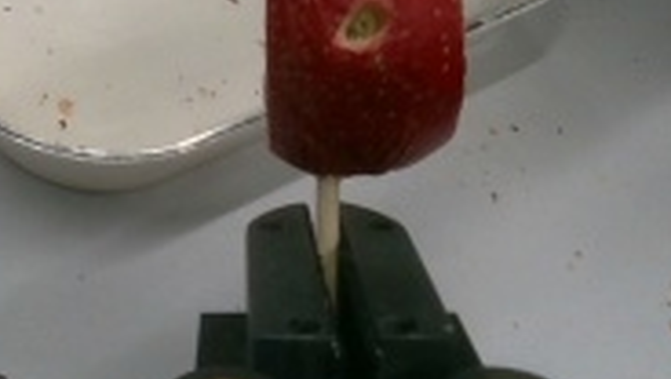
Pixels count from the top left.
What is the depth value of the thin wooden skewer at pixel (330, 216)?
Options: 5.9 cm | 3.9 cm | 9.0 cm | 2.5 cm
9.0 cm

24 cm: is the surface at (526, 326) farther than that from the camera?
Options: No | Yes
No

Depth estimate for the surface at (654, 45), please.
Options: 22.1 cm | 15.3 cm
22.1 cm

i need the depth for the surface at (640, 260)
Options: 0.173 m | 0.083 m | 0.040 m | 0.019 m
0.173 m

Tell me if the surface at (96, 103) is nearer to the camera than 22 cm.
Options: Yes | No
Yes

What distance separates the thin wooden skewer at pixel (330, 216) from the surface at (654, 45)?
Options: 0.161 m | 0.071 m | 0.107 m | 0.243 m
0.161 m

